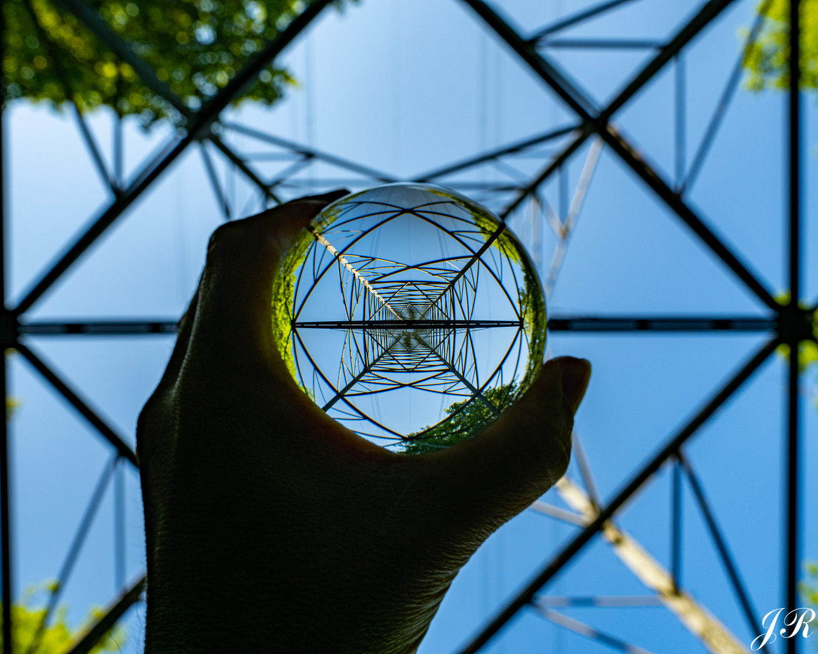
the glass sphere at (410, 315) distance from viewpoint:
14.8 cm
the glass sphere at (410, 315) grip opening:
8.0 cm
